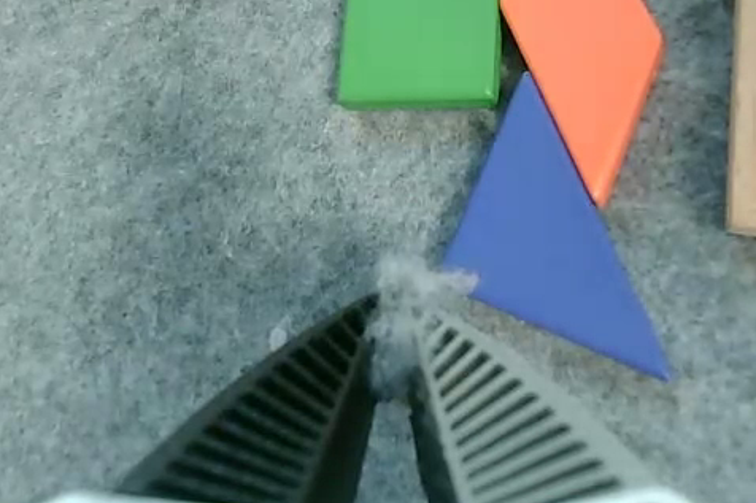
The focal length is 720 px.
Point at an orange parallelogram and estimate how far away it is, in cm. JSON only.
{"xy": [580, 51], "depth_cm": 14.3}
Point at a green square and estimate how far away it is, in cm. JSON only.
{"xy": [421, 27], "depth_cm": 15.6}
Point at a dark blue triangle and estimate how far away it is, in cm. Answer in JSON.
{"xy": [545, 243], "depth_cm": 13.8}
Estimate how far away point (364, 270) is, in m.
0.16
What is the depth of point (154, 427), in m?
0.17
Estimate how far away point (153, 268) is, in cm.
18.0
